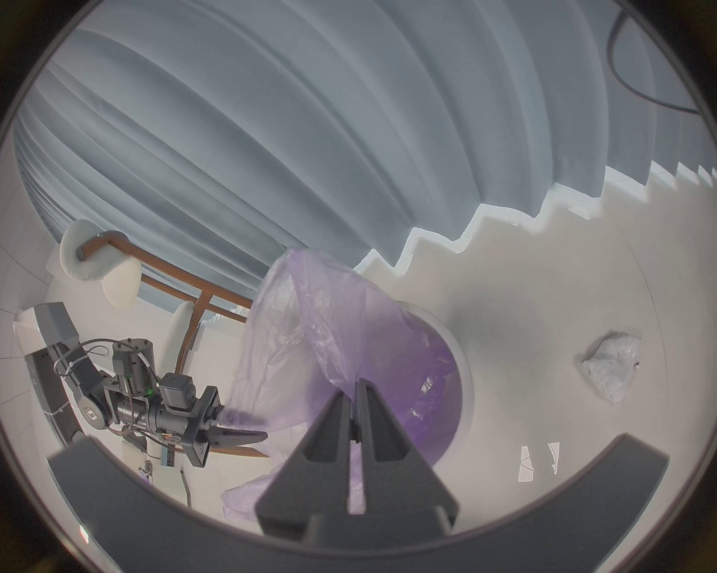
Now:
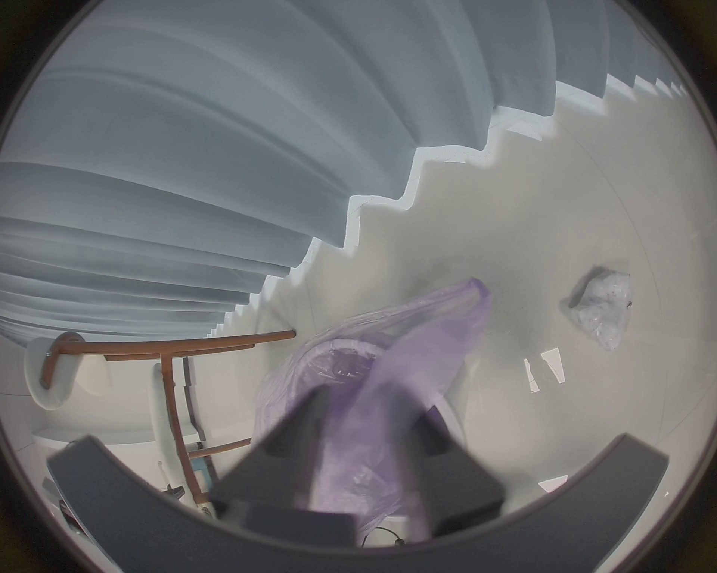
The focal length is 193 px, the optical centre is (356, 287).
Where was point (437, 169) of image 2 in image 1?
[492, 225]
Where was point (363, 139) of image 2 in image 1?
[443, 182]
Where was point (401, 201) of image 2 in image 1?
[455, 243]
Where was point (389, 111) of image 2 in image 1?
[466, 167]
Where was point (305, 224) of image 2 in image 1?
[372, 236]
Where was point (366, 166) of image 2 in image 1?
[438, 204]
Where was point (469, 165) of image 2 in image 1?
[520, 227]
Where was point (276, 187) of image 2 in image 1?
[362, 197]
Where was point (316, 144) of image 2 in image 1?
[406, 175]
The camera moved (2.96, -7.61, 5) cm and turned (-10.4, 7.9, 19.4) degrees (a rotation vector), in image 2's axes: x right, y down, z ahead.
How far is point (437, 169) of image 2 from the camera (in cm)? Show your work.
Match in image 1: (492, 225)
Lens distortion: too large to triangulate
Depth by eye: about 38.2 cm
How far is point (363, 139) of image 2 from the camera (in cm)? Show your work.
Match in image 1: (443, 182)
Lens distortion: too large to triangulate
Depth by eye: about 26.7 cm
